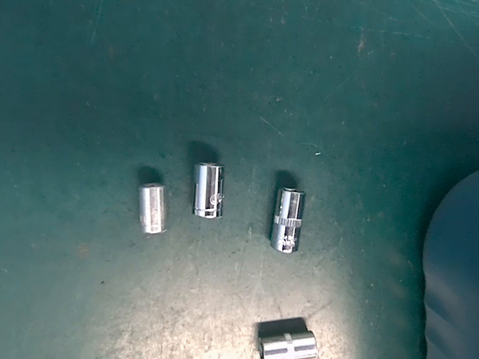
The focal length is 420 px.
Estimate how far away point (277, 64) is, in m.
0.18
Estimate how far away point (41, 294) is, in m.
0.18
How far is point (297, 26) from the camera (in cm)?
18.0
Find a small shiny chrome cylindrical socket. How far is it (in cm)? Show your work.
Position in the image: (291, 200)
Endpoints: (283, 252), (292, 188)
Size in pixels = √((292 - 283)² + (252 - 188)²) = 65 px
True size ≈ 2.7 cm
Depth = focal length × true size / size in pixels = 420 × 2.7 / 65 = 17.4 cm
